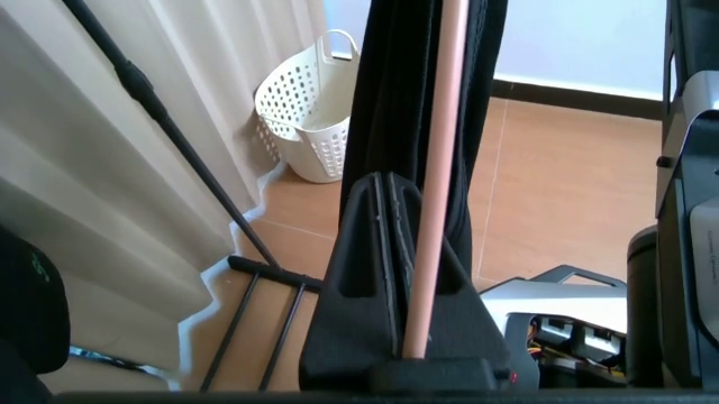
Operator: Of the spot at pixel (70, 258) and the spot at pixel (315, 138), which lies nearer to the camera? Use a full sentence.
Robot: Comparing the spot at pixel (70, 258) with the spot at pixel (315, 138), the nearer to the camera is the spot at pixel (70, 258).
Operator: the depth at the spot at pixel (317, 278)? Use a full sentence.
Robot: From the viewpoint of this photo, the spot at pixel (317, 278) is 46.1in away.
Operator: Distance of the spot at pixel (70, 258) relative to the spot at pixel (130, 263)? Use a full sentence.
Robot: Going straight from the spot at pixel (130, 263) to the spot at pixel (70, 258) covers 5.1in.
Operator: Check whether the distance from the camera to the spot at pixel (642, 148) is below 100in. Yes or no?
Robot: Yes.
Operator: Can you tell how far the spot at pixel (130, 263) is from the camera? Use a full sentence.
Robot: The distance between the lens and the spot at pixel (130, 263) is 30.9in.
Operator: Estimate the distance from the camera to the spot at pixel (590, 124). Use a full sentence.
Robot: Judging by eye, the spot at pixel (590, 124) is 53.3in from the camera.
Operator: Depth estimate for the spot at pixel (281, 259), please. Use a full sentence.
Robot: Judging by eye, the spot at pixel (281, 259) is 48.0in from the camera.
